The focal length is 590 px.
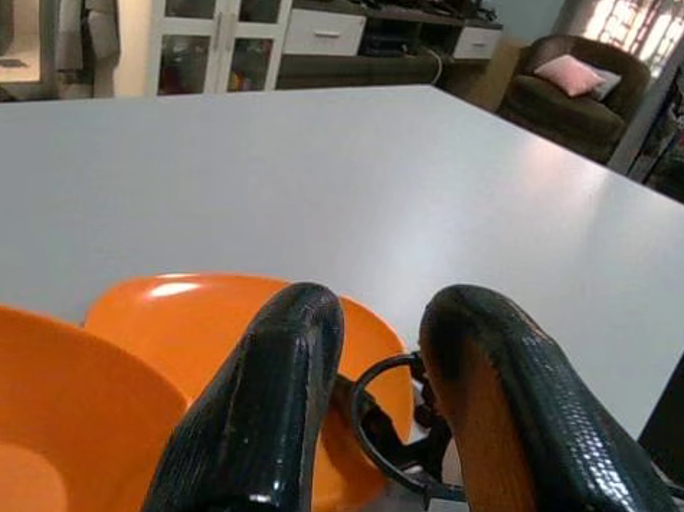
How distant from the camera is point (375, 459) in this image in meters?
0.337

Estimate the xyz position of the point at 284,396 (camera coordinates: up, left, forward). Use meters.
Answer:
(-0.016, 0.007, 0.067)

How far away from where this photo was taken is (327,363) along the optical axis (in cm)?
9.2

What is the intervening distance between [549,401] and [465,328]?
0.022 m

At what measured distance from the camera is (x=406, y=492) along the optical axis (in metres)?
0.347

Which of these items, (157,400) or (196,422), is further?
(157,400)

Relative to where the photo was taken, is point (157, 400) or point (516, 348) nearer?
point (516, 348)

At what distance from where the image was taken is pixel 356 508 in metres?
0.329

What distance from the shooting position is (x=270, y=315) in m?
0.088

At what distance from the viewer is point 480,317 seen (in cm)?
8.5

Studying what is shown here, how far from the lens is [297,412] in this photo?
0.216ft

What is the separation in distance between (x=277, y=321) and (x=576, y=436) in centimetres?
4.1

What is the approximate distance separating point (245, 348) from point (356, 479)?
0.293m

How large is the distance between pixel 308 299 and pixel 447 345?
0.023 metres

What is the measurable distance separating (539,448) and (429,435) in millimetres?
301

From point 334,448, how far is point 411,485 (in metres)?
0.054

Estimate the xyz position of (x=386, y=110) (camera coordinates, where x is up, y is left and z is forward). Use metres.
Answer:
(0.251, -0.077, 1.020)

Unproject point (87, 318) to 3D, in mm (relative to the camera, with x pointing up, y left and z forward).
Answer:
(-43, 173, 397)

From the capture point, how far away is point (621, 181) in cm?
103.5

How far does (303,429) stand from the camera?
2.57 inches
